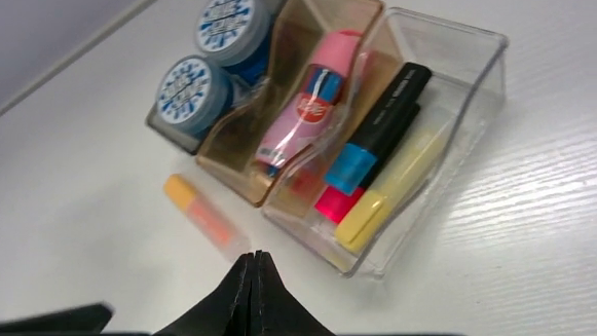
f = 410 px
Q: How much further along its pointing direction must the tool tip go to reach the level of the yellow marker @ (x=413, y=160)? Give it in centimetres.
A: around 12 centimetres
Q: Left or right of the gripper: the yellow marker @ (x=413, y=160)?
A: right
